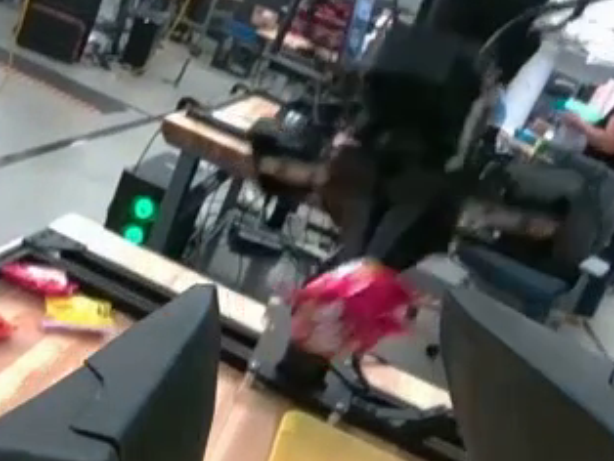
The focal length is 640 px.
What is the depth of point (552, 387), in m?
0.07
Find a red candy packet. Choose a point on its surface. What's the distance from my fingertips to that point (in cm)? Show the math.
Where the fingertips would meet: pixel (338, 319), depth ≈ 11.0 cm
Red candy packet: pixel (43, 280), depth ≈ 73.3 cm
Ahead = object depth − fingertip depth = 73.3 − 11.0 = 62.3 cm
Right of the fingertips ≈ -28.3 cm
Down from the fingertips ≈ 6.4 cm
Distance = √(ahead² + right² + down²) = √(62.3² + (-28.3)² + 6.4²) = 68.7 cm
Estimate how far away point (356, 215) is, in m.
0.34
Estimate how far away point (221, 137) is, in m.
1.87
